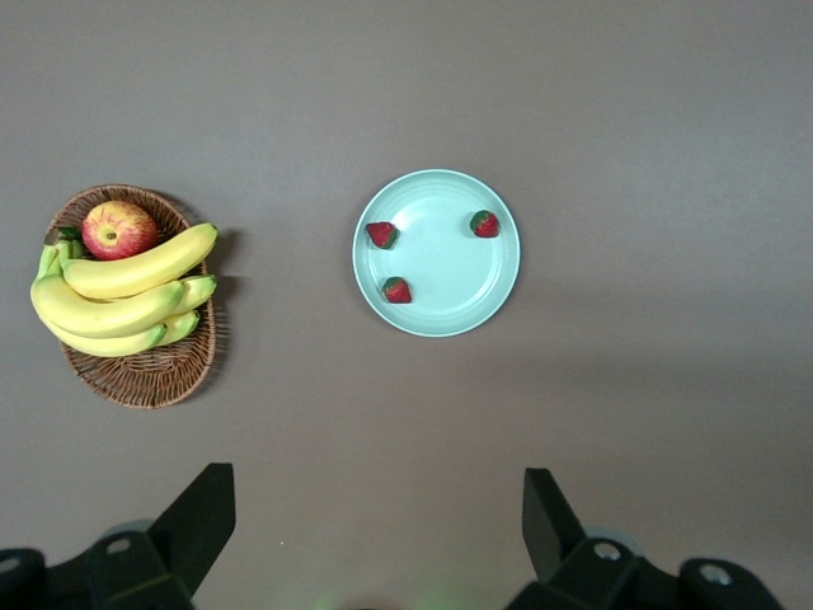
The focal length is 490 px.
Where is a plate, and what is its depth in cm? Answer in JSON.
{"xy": [438, 262], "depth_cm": 60.8}
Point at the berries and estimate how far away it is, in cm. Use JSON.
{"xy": [381, 233], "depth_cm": 58.0}
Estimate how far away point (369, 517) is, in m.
0.675
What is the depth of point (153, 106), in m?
0.593
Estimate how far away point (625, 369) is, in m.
0.626
